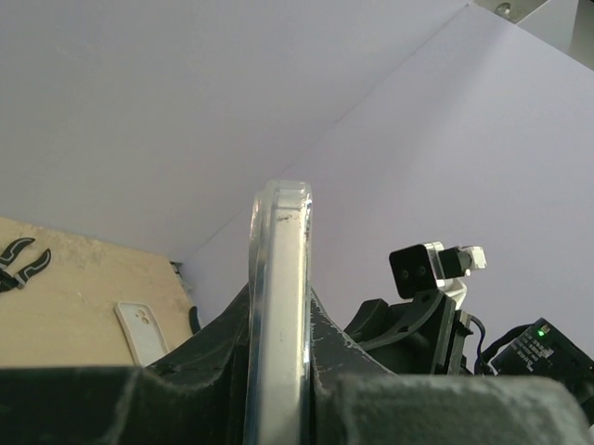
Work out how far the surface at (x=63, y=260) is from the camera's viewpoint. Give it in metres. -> 0.681 metres
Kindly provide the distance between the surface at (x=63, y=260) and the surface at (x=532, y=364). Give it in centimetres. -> 69.7 centimetres
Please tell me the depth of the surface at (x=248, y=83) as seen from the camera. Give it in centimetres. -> 71.9 centimetres
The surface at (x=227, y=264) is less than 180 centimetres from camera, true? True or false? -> true
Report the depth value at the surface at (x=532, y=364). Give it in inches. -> 10.7 inches
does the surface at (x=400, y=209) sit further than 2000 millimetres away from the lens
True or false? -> false
